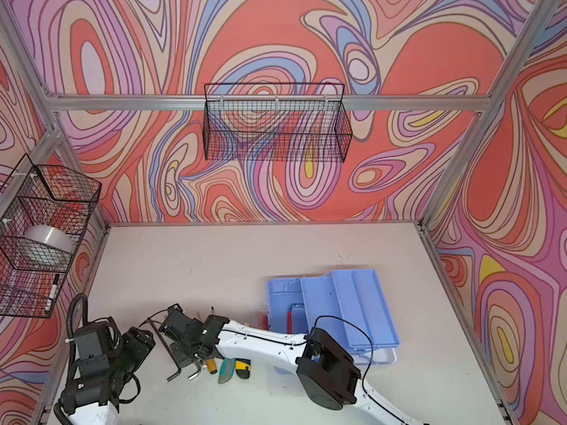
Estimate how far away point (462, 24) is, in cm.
80.5
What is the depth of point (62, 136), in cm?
97.2
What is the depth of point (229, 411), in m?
0.825
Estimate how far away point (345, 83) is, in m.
0.911
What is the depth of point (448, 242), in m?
1.157
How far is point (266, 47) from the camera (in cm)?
85.3
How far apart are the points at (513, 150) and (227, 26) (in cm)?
78.3
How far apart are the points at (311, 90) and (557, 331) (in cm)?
82.3
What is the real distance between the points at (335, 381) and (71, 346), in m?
0.463
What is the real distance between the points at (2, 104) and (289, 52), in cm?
69.9
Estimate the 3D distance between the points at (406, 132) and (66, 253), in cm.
99.2
